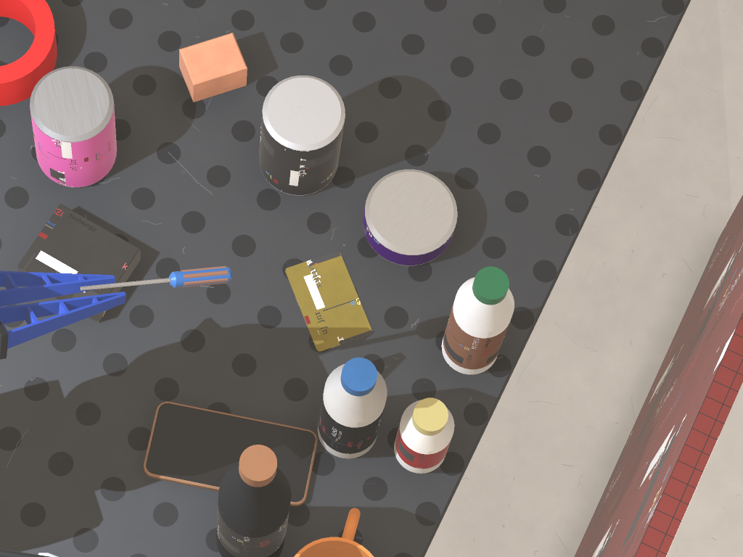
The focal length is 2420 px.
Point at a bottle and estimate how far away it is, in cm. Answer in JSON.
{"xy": [352, 408], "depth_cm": 204.0}
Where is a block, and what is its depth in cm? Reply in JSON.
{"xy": [212, 67], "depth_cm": 223.5}
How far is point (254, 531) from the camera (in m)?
1.98
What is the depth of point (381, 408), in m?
2.06
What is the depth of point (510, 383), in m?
2.89
